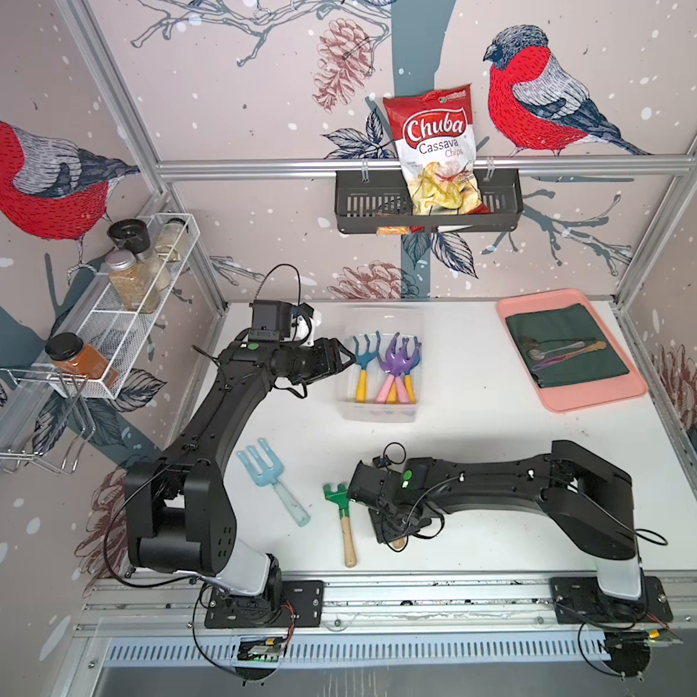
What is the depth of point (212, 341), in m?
1.213
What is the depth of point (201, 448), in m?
0.470
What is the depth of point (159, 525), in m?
0.454
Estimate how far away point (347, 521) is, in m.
0.834
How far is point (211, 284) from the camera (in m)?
1.199
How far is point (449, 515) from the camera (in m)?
0.593
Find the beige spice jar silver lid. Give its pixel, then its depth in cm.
(136, 290), 73.6 cm
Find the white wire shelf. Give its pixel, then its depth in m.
(134, 284), 0.729 m
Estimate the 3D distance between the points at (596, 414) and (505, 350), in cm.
26.6
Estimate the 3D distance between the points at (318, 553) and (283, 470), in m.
0.189
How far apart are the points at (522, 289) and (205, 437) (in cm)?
101.2
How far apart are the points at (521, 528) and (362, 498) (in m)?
0.364
